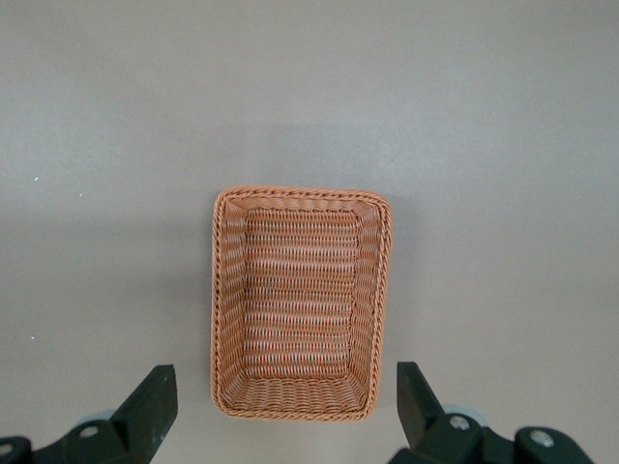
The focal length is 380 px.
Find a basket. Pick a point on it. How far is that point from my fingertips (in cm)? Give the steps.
Where the fingertips would meet: at (287, 369), depth ≈ 16.4 cm
Basket: at (302, 253), depth ≈ 56.6 cm
Ahead = object depth − fingertip depth = 56.6 − 16.4 = 40.2 cm
Right of the fingertips ≈ -0.4 cm
Down from the fingertips ≈ -2.9 cm
Distance = √(ahead² + right² + down²) = √(40.2² + (-0.4)² + (-2.9)²) = 40.3 cm
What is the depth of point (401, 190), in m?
0.559
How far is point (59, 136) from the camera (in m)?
0.547
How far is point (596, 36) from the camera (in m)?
0.527
